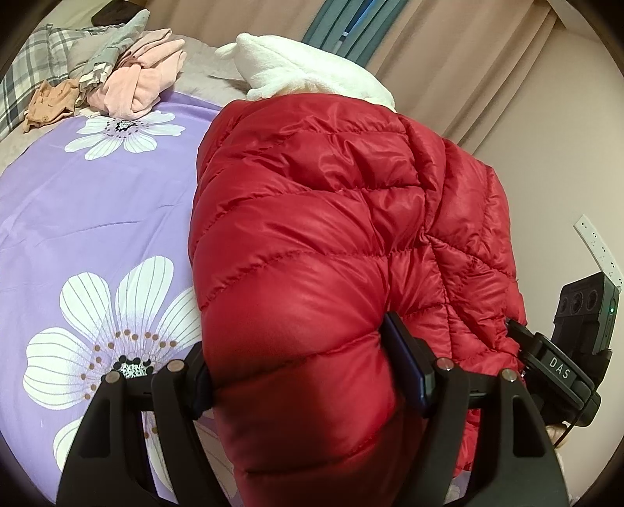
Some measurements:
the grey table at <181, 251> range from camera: no grey table in this image
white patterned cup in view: N
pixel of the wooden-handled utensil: not in the image
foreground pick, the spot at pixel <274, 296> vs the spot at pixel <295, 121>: the spot at pixel <274, 296>
